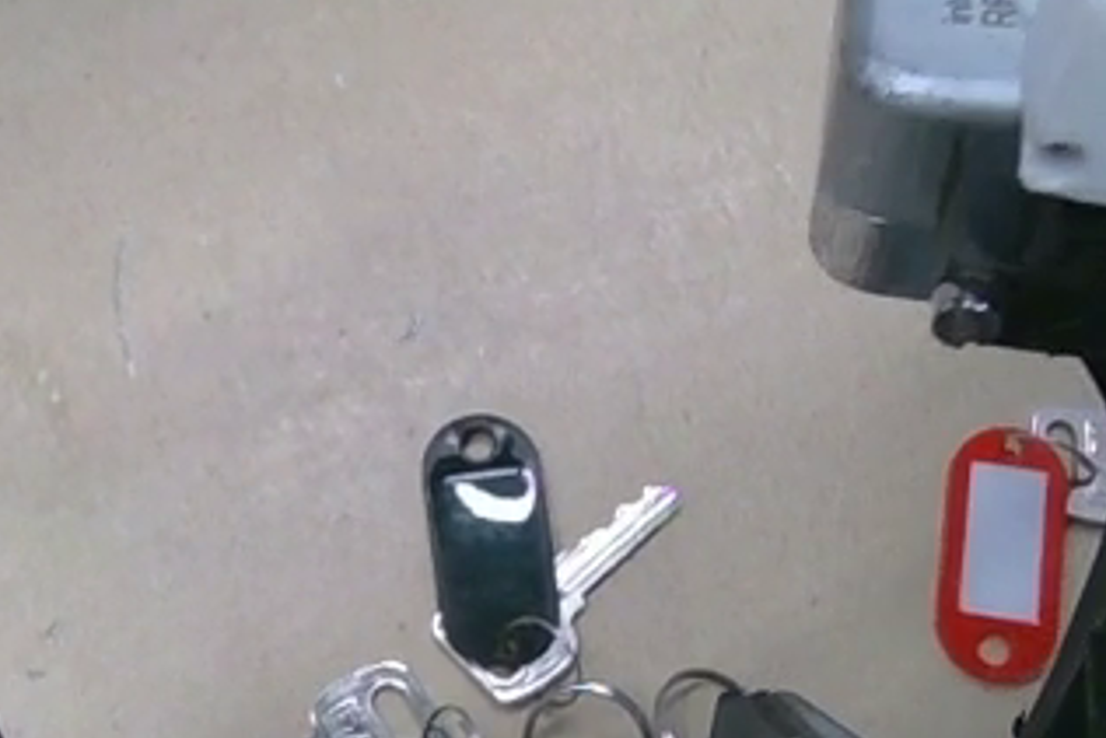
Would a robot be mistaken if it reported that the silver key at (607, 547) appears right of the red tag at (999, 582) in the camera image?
yes

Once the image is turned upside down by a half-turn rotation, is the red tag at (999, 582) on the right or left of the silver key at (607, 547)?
left

